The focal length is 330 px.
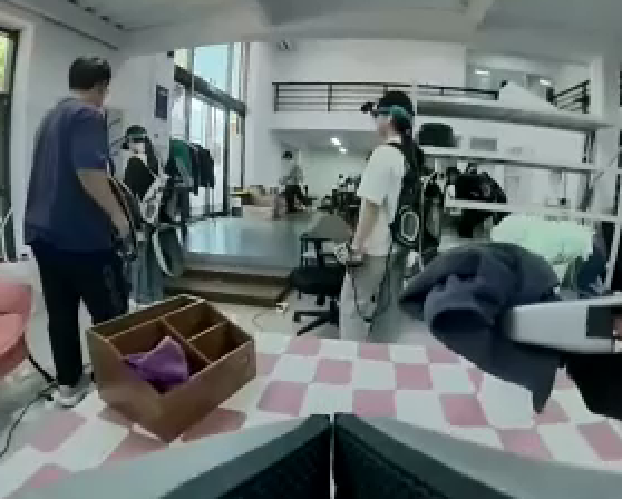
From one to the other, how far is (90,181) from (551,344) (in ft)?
5.001

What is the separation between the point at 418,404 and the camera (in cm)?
47.1

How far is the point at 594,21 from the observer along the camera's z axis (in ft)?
7.149

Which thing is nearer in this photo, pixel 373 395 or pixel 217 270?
pixel 373 395

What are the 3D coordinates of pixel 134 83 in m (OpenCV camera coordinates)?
(-2.207, -2.057, 3.734)

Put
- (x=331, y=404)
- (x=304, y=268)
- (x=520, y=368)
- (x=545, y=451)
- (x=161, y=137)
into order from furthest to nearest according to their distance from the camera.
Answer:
(x=161, y=137), (x=304, y=268), (x=331, y=404), (x=545, y=451), (x=520, y=368)

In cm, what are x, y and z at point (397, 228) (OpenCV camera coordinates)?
(41.5, -10.3, 157.8)

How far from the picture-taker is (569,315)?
0.160m

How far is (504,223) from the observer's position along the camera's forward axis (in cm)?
41.8

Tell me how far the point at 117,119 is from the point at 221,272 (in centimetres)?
191.3

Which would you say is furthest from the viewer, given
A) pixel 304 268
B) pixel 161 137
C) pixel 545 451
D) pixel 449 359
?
pixel 161 137

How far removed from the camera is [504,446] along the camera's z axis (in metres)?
0.365

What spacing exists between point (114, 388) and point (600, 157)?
12.956ft

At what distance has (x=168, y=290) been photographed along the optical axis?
3109 mm

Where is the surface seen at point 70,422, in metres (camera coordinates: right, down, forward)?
(-0.339, 0.239, 0.389)

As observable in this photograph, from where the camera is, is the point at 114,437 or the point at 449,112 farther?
the point at 449,112

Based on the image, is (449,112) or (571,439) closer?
(571,439)

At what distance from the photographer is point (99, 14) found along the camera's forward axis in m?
2.890

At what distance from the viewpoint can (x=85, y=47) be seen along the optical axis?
115.23 inches

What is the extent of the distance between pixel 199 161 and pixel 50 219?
406.2 cm

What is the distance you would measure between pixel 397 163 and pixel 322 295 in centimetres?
113.5

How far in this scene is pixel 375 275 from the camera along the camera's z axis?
167.5 cm

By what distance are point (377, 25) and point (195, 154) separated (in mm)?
3239
